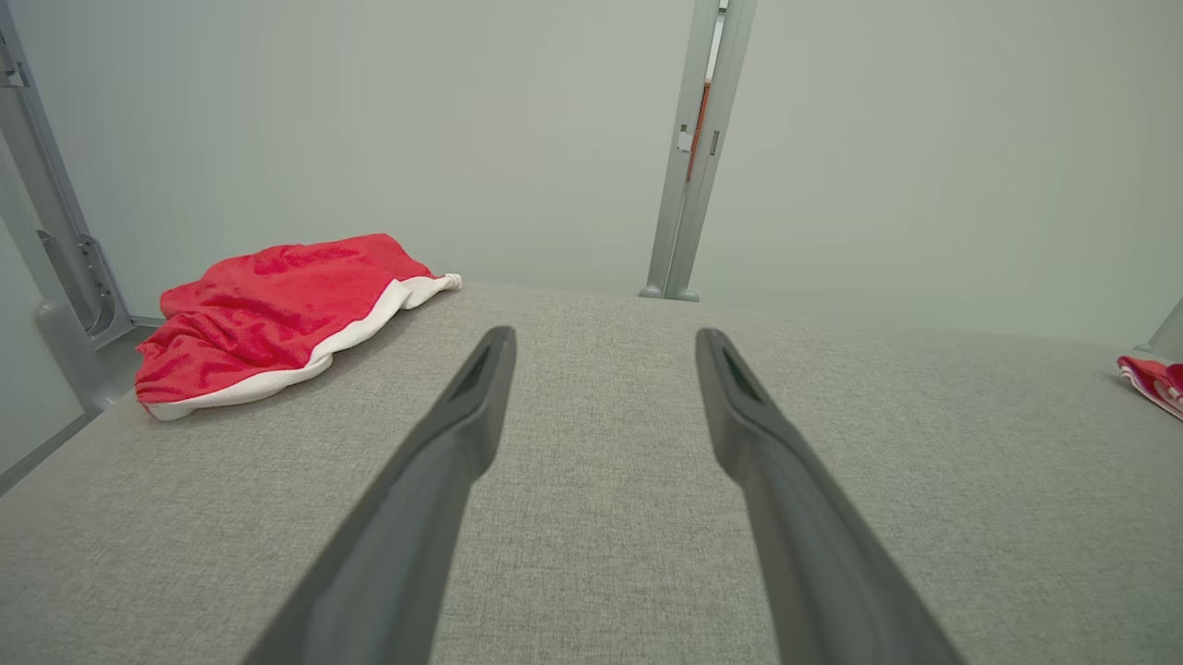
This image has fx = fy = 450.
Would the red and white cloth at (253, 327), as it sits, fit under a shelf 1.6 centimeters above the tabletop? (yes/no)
no
